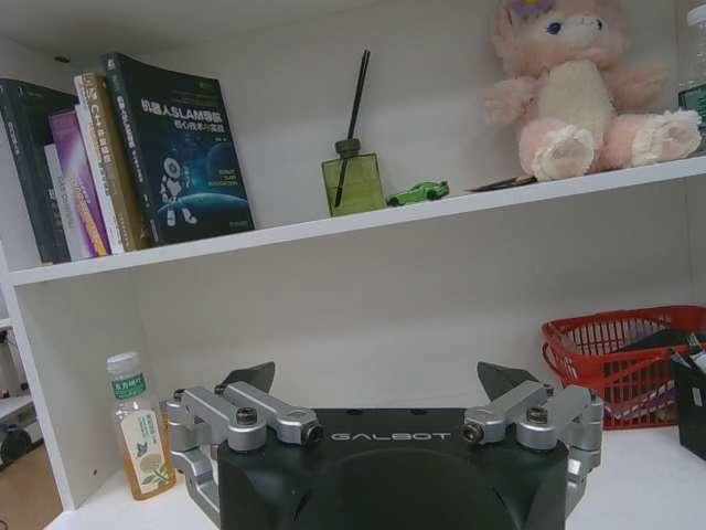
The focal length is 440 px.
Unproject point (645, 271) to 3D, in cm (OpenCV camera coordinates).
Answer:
(47.7, 0.2, 70.7)

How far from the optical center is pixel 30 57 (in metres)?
0.655

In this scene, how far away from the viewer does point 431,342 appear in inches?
30.02

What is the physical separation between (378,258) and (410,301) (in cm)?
9.3

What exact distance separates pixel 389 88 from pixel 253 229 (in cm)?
31.8

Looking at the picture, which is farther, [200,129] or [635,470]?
[200,129]

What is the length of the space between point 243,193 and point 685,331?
74.5 centimetres

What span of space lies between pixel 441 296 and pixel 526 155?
290 millimetres

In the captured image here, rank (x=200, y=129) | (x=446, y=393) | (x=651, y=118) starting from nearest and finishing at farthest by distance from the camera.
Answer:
(x=651, y=118) → (x=200, y=129) → (x=446, y=393)

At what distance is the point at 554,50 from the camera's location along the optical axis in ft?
1.912

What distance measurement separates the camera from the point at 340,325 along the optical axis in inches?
30.59

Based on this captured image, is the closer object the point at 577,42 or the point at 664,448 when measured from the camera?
the point at 664,448

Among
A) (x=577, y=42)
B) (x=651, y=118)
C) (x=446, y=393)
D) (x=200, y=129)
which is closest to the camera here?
(x=651, y=118)

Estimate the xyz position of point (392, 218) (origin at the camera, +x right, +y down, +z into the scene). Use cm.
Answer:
(4.3, -5.9, 49.6)

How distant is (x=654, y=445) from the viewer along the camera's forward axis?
0.543 meters

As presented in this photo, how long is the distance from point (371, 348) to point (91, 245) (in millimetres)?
470

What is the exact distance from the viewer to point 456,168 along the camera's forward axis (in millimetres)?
714

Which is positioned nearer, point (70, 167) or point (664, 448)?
point (664, 448)

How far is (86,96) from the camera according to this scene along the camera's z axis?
1.798 feet

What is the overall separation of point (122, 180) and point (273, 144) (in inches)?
9.97

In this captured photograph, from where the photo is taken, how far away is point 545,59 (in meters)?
0.590

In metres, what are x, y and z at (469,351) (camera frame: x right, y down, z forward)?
(0.200, 0.142, 0.757)

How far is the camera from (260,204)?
0.754 metres
